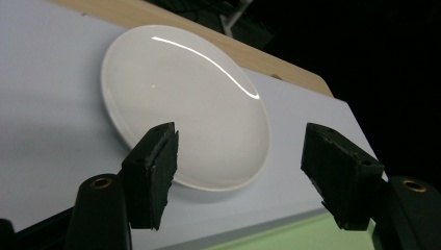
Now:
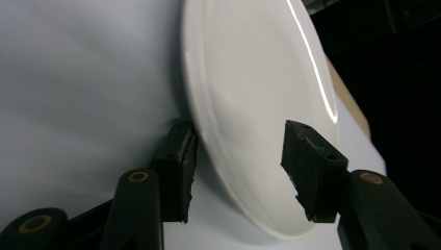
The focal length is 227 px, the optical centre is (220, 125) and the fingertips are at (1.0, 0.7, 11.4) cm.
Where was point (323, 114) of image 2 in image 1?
[245, 96]
